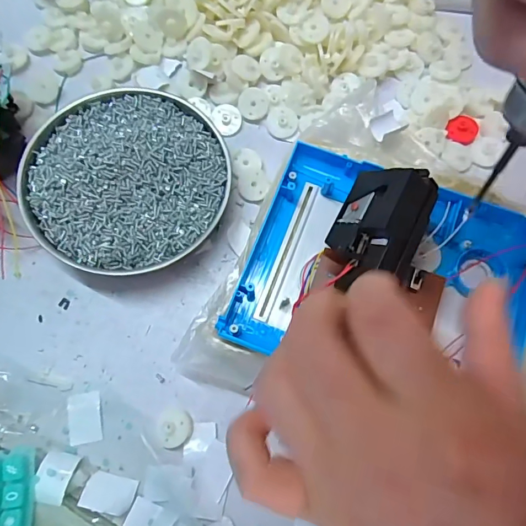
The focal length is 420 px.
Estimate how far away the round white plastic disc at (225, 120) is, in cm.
31.9
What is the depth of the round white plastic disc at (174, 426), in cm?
25.9
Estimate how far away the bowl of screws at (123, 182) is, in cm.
28.8
